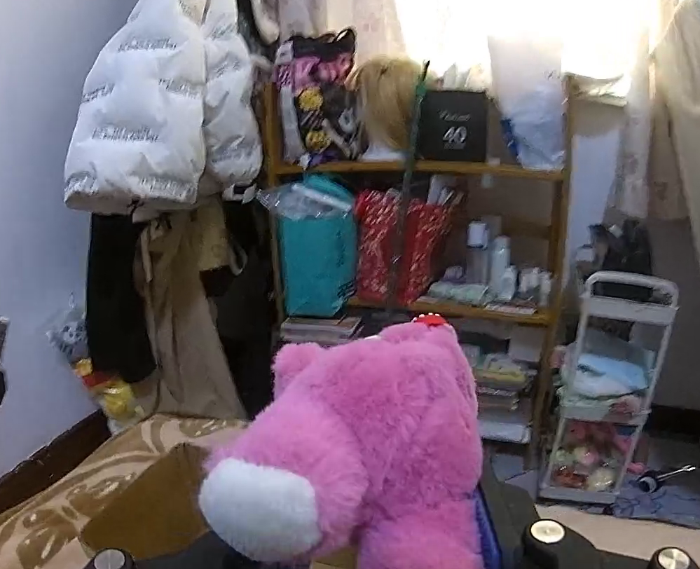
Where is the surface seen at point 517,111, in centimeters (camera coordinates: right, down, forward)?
(34.8, -38.3, 83.3)

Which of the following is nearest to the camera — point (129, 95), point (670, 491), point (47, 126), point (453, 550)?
point (453, 550)

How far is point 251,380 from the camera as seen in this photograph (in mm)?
1239

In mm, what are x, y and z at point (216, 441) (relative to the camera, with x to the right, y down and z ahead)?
(-185, 205, 537)

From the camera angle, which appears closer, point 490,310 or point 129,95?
point 129,95

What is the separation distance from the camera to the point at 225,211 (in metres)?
1.14

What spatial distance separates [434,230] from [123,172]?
66.5cm

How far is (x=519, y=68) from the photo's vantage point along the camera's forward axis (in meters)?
0.81

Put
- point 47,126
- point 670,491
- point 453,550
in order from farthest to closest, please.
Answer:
point 47,126 → point 670,491 → point 453,550

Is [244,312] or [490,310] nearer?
[490,310]

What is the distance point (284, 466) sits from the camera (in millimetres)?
64

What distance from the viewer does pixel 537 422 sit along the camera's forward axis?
973 millimetres

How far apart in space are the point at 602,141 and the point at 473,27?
1.465ft

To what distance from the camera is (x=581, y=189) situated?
1.01 m

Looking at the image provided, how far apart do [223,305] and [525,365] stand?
826 millimetres

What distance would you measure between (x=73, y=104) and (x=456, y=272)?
48.58 inches

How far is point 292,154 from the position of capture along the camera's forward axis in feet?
3.33

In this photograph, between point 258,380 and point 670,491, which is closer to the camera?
point 670,491

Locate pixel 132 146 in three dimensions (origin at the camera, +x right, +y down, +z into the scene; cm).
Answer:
(-41.5, -27.0, 72.1)

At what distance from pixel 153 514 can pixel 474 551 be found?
0.34 metres

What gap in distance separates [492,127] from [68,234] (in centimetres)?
117.2

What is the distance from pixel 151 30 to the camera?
2.404 feet

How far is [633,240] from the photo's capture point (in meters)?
0.66
